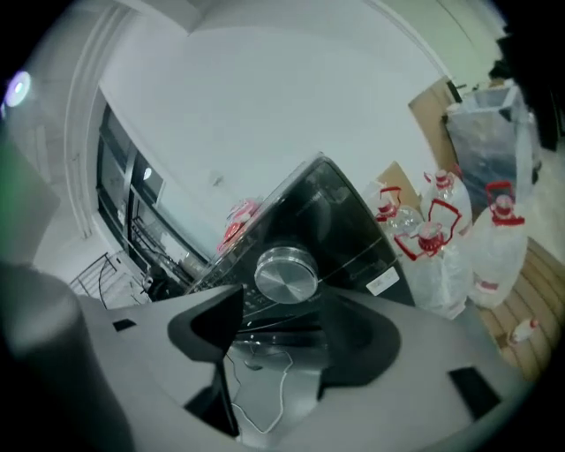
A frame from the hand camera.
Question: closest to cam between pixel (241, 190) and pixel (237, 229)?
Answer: Pixel (237, 229).

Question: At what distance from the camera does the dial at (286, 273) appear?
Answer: 11.5 centimeters.

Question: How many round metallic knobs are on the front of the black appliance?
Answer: There is one round metallic knob.

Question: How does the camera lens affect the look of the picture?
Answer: It gives a wide fisheye view, with curved lines and dark corners.

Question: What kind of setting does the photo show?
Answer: It shows an indoor room with plain white walls.

